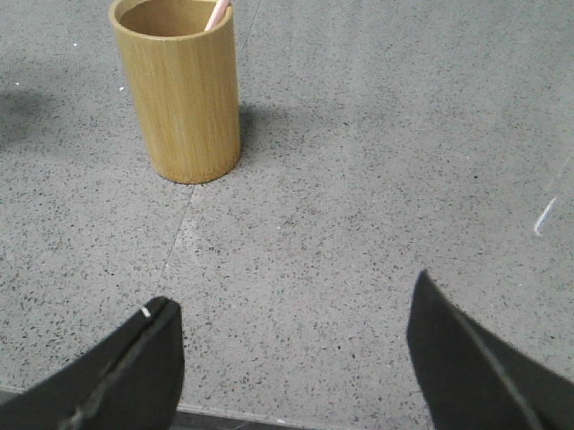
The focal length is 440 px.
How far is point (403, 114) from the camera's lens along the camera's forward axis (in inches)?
17.31

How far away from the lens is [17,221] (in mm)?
343

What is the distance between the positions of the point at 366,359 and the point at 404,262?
0.268 feet

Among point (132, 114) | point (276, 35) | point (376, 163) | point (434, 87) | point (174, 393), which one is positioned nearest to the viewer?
point (174, 393)

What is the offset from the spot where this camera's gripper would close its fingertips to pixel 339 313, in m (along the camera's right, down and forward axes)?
(0.034, 0.041, 0.180)

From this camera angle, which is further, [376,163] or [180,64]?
[376,163]

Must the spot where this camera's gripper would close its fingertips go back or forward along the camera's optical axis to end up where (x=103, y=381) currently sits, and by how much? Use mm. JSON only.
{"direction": "back", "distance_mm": 41}

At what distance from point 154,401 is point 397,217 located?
0.28 metres

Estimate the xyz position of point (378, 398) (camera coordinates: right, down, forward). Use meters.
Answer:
(0.056, 0.114, 0.262)

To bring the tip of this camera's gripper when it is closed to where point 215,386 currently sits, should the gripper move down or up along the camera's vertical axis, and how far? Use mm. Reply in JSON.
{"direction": "down", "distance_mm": 77}

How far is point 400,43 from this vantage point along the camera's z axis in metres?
0.53

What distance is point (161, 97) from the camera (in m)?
0.30

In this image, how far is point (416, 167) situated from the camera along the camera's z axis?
0.39 m

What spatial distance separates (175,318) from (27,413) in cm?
4.5

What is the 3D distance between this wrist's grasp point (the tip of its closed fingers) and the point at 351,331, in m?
0.18

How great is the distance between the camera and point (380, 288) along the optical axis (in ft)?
1.02

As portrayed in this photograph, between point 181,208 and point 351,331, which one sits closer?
point 351,331

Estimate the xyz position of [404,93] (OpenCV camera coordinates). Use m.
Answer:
(0.126, -0.116, 0.462)

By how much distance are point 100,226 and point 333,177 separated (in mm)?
192

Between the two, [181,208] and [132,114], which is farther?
[132,114]

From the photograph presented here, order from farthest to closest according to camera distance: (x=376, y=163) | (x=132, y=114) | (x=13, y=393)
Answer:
(x=132, y=114), (x=376, y=163), (x=13, y=393)

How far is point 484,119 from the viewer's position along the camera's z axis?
43.5 cm

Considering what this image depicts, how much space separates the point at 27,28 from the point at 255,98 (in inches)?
12.16

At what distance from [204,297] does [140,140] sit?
17.9 cm

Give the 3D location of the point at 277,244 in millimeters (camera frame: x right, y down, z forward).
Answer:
(-5, 30, 333)

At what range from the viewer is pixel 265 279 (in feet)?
1.03

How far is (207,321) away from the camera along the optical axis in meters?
0.29
